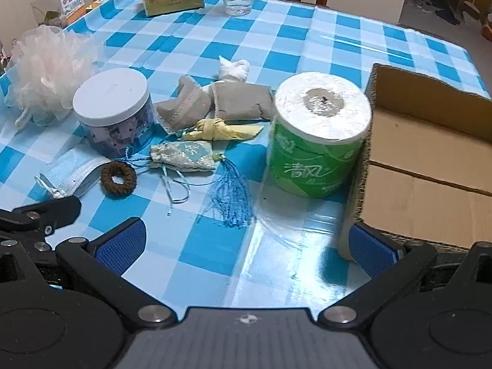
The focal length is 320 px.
1. Check the length of the paper roll located at 323,114. (Unit: centimetres) Leave out the unit.
12.9
2. I'd like to know the width of the paper roll located at 323,114. (Unit: centimetres) Leave out the unit.
8.5
3. How wide should I open the fingers to get around the blue tassel located at 229,196? (Unit: centimetres) Leave out the unit.
4.1
4. between the shallow brown corrugated cardboard box located at 445,173 and the blue-and-white checked plastic cloth which is further from camera
shallow brown corrugated cardboard box
5. Which of the blue tassel located at 229,196 and the paper roll located at 323,114 is the camera farther from?
blue tassel
